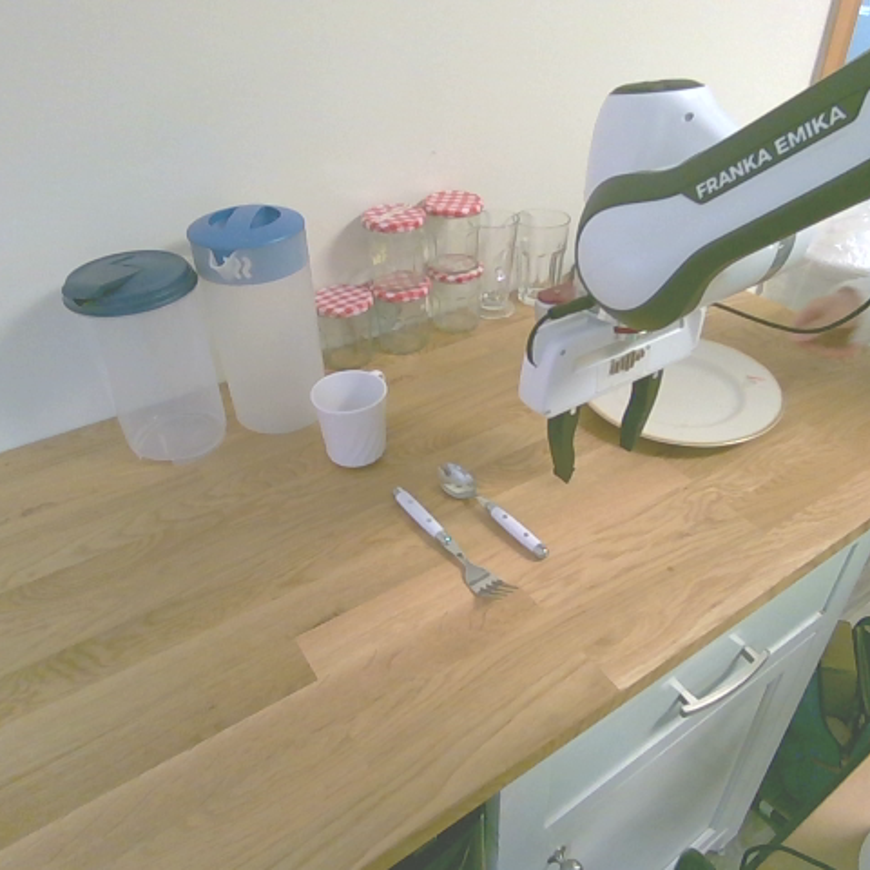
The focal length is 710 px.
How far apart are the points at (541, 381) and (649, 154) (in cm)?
18.8
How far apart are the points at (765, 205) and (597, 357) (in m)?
0.25
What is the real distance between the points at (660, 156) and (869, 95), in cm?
19.0
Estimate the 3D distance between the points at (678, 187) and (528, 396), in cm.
24.0
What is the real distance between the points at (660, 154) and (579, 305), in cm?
12.9
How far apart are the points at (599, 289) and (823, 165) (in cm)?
14.7
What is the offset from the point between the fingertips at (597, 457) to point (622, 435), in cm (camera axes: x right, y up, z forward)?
3.0, 2.2, 1.8
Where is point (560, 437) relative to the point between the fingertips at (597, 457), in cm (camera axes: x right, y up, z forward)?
-4.5, 2.0, -5.6
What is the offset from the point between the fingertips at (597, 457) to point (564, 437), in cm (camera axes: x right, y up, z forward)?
-4.2, 2.0, -6.2
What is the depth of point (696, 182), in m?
0.39
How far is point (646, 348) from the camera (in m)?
0.64
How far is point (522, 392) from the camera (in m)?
0.61
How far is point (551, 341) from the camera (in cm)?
57.0
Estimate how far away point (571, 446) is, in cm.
66.1
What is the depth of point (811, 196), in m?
0.35
